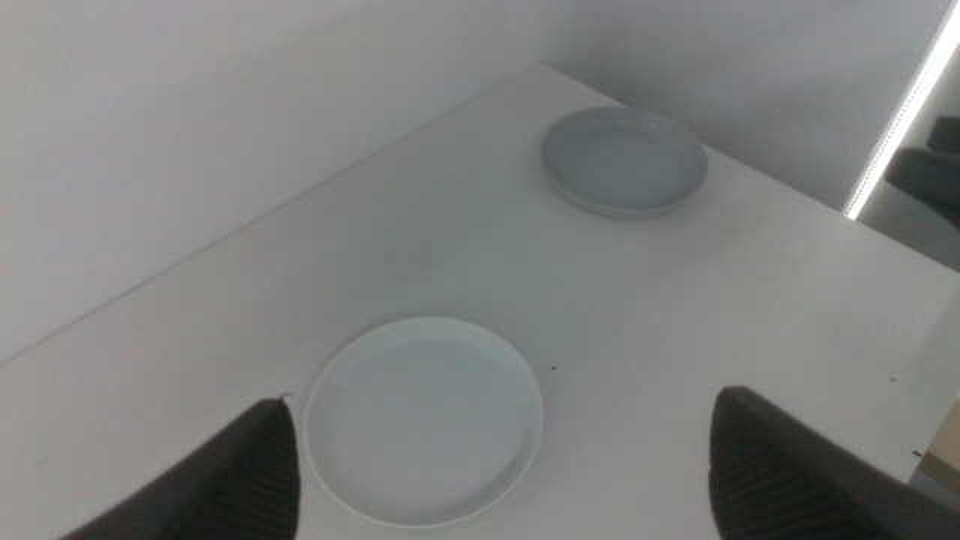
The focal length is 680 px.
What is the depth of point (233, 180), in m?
0.669
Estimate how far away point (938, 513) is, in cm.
7.7
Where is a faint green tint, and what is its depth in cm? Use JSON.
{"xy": [420, 420], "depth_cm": 56.6}
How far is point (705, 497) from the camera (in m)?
0.518
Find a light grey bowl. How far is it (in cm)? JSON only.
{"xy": [623, 158], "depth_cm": 77.1}
